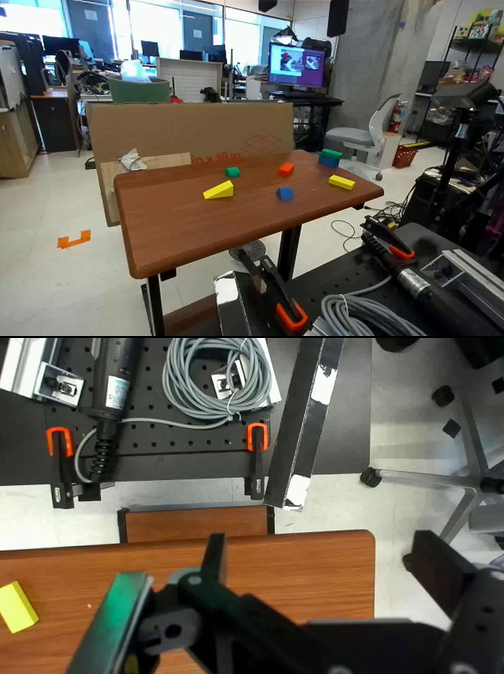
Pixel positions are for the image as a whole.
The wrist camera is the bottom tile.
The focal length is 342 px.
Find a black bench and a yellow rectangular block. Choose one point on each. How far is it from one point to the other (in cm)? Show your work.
Black bench: pixel (174, 466), depth: about 49.4 cm
Yellow rectangular block: pixel (14, 607), depth: about 43.4 cm
Gap in the image plane: about 26.4 cm
Depth gap = 49.4 - 43.4 = 6.0 cm
Total distance = sqrt(gap in the image plane^2 + depth gap^2) = sqrt(26.4^2 + 6.0^2) = 27.1 cm
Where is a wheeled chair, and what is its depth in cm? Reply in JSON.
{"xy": [475, 478], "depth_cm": 122.4}
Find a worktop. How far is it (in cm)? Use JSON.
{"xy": [300, 571], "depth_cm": 49.7}
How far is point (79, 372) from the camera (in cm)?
44.8
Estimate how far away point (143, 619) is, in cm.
10.0
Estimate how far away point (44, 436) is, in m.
0.46
